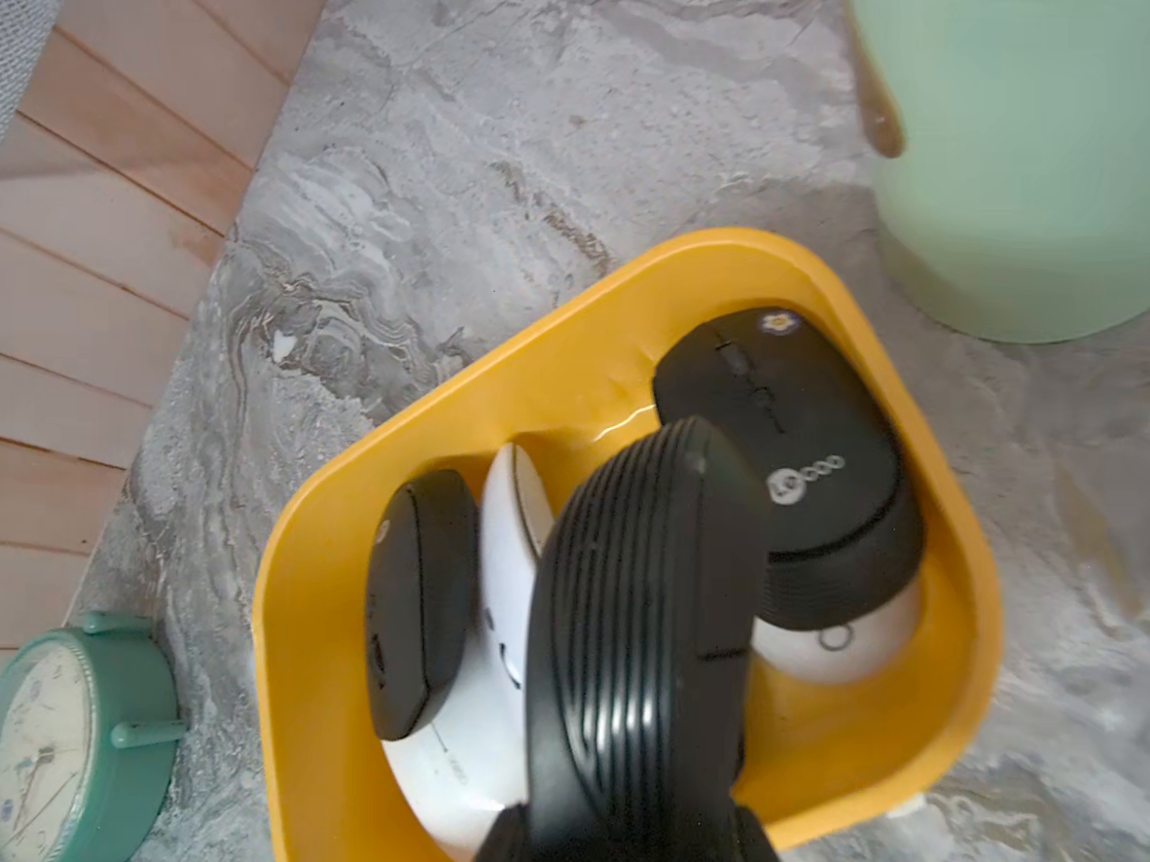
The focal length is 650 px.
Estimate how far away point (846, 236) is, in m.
0.26
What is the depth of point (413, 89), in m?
0.41
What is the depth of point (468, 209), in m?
0.36
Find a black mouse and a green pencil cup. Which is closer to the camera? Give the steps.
Black mouse: at (425, 552), depth ≈ 24.9 cm
Green pencil cup: at (1099, 45), depth ≈ 11.9 cm
Depths: 11.9 < 24.9
Closer to the camera: green pencil cup
